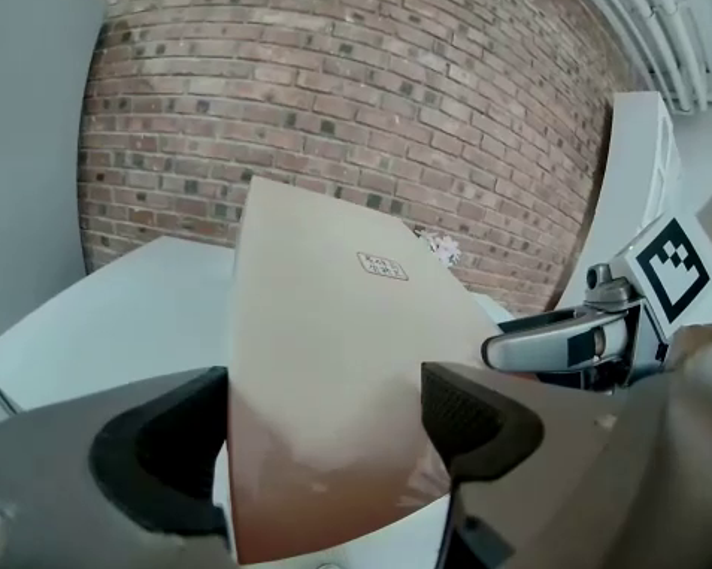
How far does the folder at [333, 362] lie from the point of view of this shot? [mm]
98 millimetres
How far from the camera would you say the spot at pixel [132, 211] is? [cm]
47.9 centimetres
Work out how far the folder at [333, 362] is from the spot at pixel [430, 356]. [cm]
5.6 centimetres
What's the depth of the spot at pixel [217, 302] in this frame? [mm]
383 millimetres
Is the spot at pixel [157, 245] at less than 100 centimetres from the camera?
yes
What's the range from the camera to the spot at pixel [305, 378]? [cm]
8.6 centimetres
